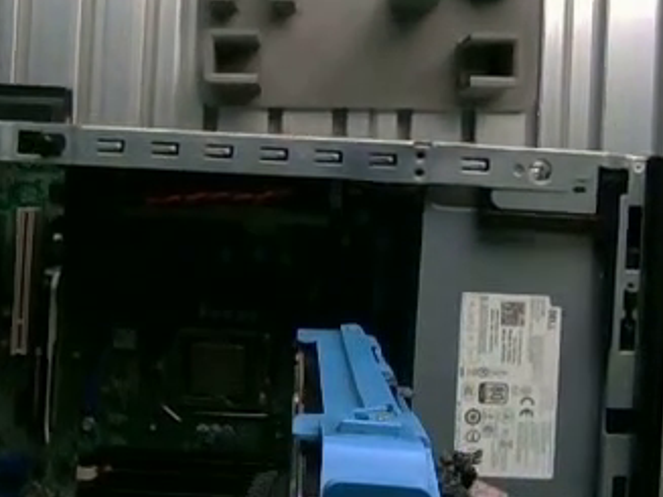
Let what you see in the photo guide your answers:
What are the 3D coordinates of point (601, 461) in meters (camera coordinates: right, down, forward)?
(0.112, 0.088, 0.343)

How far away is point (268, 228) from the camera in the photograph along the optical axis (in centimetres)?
47.6

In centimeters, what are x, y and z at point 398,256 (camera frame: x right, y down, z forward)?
(3.5, 0.4, 42.5)

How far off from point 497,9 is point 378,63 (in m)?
0.081

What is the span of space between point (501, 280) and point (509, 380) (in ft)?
0.138

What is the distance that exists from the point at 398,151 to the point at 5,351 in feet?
0.938

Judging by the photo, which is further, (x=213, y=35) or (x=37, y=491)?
(x=37, y=491)

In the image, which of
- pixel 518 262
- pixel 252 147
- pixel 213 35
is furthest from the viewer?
pixel 213 35

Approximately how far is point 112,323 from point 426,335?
217 millimetres

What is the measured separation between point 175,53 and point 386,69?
5.09 inches

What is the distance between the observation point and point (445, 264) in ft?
1.117

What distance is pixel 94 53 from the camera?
0.480m

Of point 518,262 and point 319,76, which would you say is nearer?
point 518,262

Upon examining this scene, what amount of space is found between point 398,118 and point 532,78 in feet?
0.281

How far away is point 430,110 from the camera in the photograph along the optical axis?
0.486 metres

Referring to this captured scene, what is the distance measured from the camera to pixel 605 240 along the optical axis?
0.337 meters

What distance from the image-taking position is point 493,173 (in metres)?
0.326

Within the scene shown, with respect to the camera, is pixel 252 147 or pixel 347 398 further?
pixel 252 147

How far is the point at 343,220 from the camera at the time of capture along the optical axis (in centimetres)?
47.8

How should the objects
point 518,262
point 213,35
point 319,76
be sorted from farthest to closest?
point 319,76 → point 213,35 → point 518,262

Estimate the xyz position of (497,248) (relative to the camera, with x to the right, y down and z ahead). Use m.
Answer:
(0.070, 0.000, 0.340)

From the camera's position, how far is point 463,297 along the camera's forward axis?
13.45 inches

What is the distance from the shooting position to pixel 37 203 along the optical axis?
47.0cm
